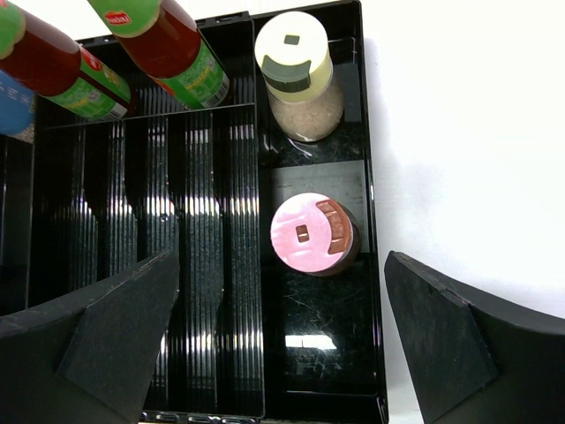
Query: How far off is the small pink-capped jar from the hand's fingertips?
A) 11.4cm
B) 5.6cm
Result: B) 5.6cm
